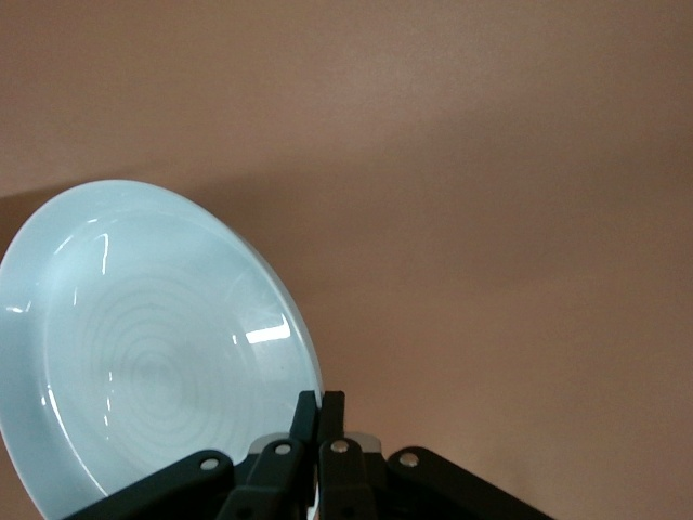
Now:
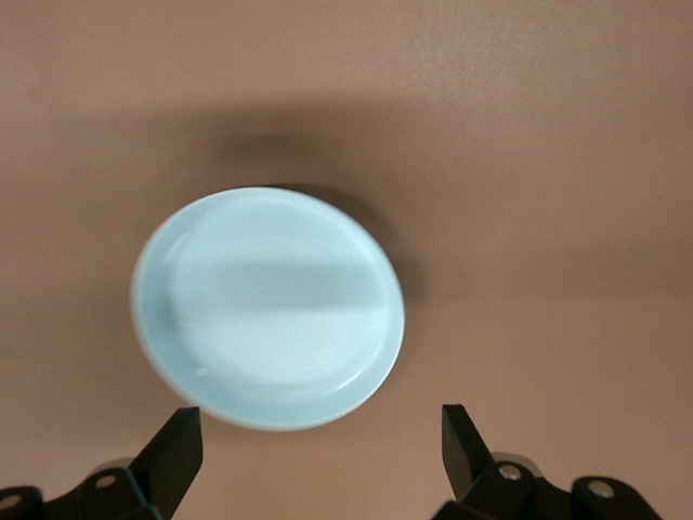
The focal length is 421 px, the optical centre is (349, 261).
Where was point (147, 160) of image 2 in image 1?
[288, 157]
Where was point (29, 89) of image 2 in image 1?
[212, 129]
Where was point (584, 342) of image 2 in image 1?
[583, 211]
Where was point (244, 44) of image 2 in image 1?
[339, 73]
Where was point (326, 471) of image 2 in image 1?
[433, 352]
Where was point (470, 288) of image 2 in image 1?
[502, 191]
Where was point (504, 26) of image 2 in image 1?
[486, 29]
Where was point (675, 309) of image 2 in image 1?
[632, 174]
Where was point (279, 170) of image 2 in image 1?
[370, 144]
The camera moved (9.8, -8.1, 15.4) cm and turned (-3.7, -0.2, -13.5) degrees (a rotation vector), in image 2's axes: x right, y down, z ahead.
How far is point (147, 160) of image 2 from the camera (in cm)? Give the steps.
In image 1: (288, 157)
Lens distortion: small
With the camera's turn undone = (288, 157) rotated by (3.7, 0.2, 13.5) degrees = (318, 116)
Parallax in x = 318 - 147 = 171 px
Pixels from centre = 318 - 349 = -31 px
Depth = (focal length * move right - pixels from centre * move ahead) / parallax = (421 * 9.8 - (-31) * 15.4) / 171 = (4125.8 - (-477.4)) / 171 = 4603.2 / 171 = 26.9 cm
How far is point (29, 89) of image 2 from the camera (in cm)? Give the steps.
In image 1: (212, 129)
Lens distortion: small
With the camera's turn undone = (212, 129) rotated by (3.7, 0.2, 13.5) degrees = (249, 70)
Parallax in x = 249 - 29 = 220 px
Pixels from centre = 249 - 349 = -100 px
Depth = (focal length * move right - pixels from centre * move ahead) / parallax = (421 * 9.8 - (-100) * 15.4) / 220 = (4125.8 - (-1540)) / 220 = 5665.8 / 220 = 25.8 cm
